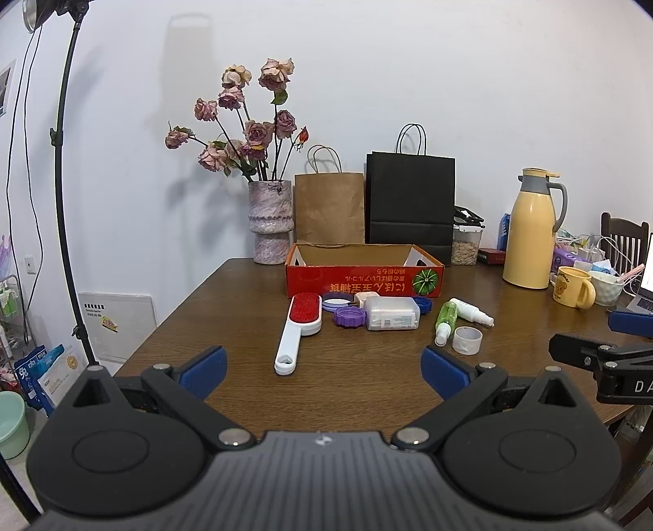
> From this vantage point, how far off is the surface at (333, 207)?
877 millimeters.
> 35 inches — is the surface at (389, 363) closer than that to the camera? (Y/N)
Y.
